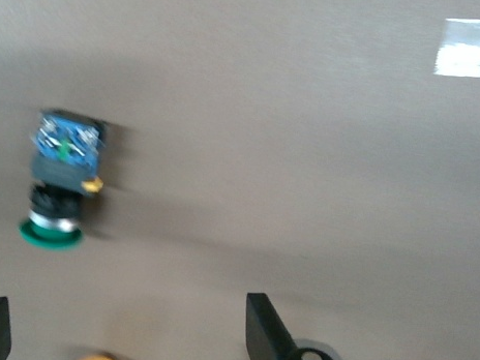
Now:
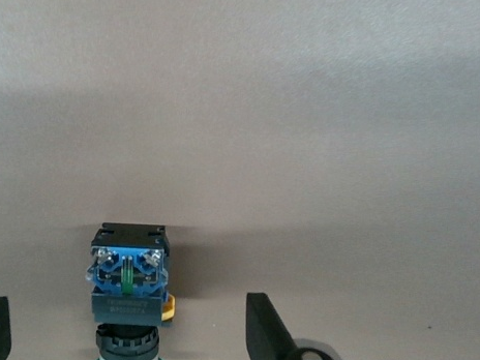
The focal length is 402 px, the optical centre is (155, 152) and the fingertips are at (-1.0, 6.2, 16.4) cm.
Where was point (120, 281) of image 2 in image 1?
[58, 150]
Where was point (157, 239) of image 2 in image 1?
[97, 125]
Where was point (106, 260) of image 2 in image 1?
[50, 129]
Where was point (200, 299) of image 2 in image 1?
[124, 192]
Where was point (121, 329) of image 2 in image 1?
[51, 189]
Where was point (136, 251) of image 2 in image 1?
[74, 126]
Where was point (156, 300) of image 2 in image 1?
[84, 172]
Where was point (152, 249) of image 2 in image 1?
[87, 128]
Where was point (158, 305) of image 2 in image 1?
[86, 177]
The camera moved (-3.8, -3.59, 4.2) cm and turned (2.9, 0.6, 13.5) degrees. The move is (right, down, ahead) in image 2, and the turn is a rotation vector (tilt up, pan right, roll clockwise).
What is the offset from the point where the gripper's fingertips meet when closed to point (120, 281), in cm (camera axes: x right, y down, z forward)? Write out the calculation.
Match in image 1: (58, 150)
Lens distortion: small
Corrected for the turn = (58, 150) rotated by (-2.9, -0.6, -13.5) degrees = (58, 194)
Disparity in y = 194 − 281 = -87 px
Pixels from centre = 194 − 152 = 42 px
Depth = (focal length × move down − pixels from centre × move ahead) / disparity = (402 × (-3.59) − 42 × 4.2) / (-87) = (-1443.18 − 176.4) / (-87) = -1619.58 / (-87) = 18.6 cm
Right of the camera = (x − centre x) × depth / focal length = (120 − 155) × 18.6 / 402 = -1.6 cm
Down from the camera = (y − centre y) × depth / focal length = (281 − 152) × 18.6 / 402 = 6.0 cm
Offset = (right, down, depth) − fingertips = (-1.6, 6.0, 18.6) − (-1.0, 6.2, 16.4) = (-0.6, -0.2, 2.2) cm
Between the fingers? no
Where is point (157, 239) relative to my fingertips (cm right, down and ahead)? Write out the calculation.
Match in image 1: (97, 125)
Lens distortion: small
Corrected for the turn = (97, 125) rotated by (-2.9, -0.6, -13.5) degrees = (90, 160)
Disparity in y = 160 − 239 = -79 px
Pixels from centre = 160 − 152 = 8 px
Depth = (focal length × move down − pixels from centre × move ahead) / disparity = (402 × (-3.59) − 8 × 4.2) / (-79) = (-1443.18 − 33.6) / (-79) = -1476.78 / (-79) = 18.7 cm
Right of the camera = (x − centre x) × depth / focal length = (157 − 155) × 18.7 / 402 = 0.1 cm
Down from the camera = (y − centre y) × depth / focal length = (239 − 152) × 18.7 / 402 = 4.0 cm
Offset = (right, down, depth) − fingertips = (0.1, 4.0, 18.7) − (-1.0, 6.2, 16.4) = (1.1, -2.2, 2.3) cm
Between the fingers? no
